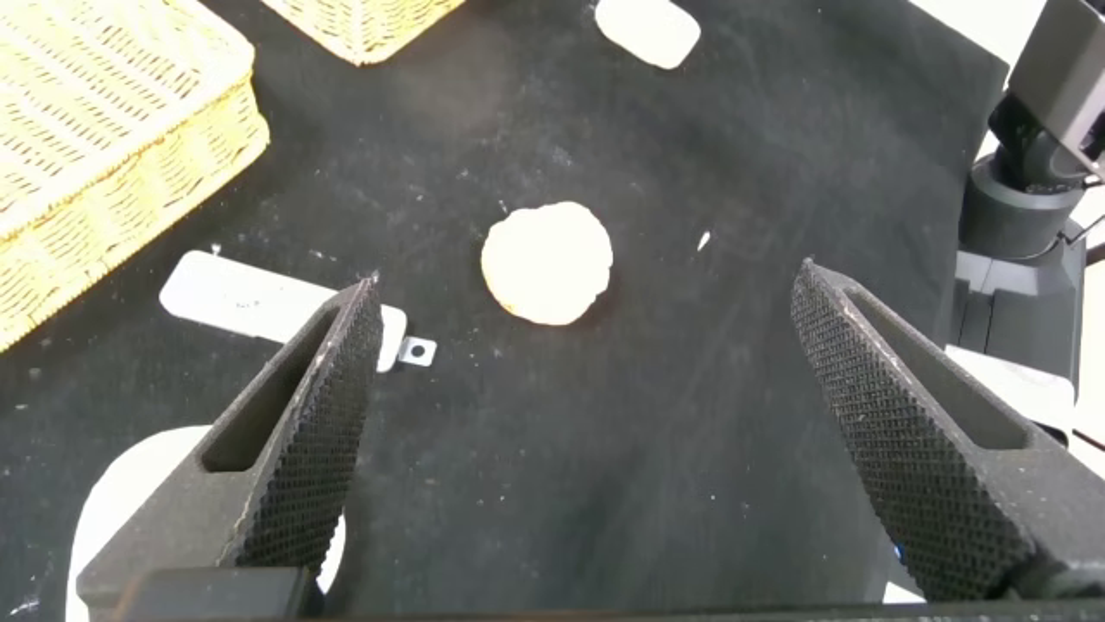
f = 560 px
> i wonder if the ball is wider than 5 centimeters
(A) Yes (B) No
(A)
